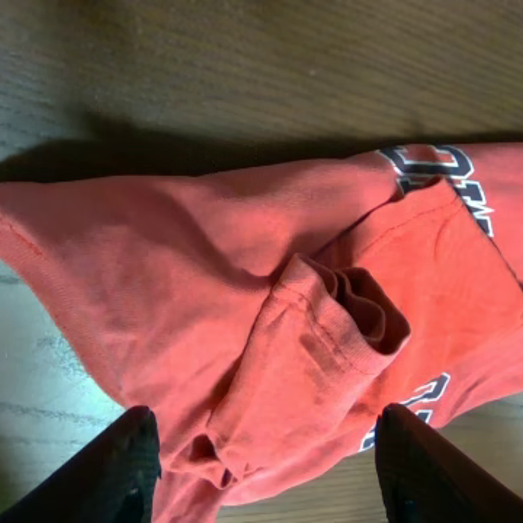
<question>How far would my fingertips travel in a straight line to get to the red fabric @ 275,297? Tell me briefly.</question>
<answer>The fingertips are 0.086 meters from the red fabric @ 275,297.</answer>
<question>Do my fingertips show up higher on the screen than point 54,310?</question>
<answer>No.</answer>
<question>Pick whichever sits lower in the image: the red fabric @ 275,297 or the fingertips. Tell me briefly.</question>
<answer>In the image, the fingertips appear lower than the red fabric @ 275,297.</answer>
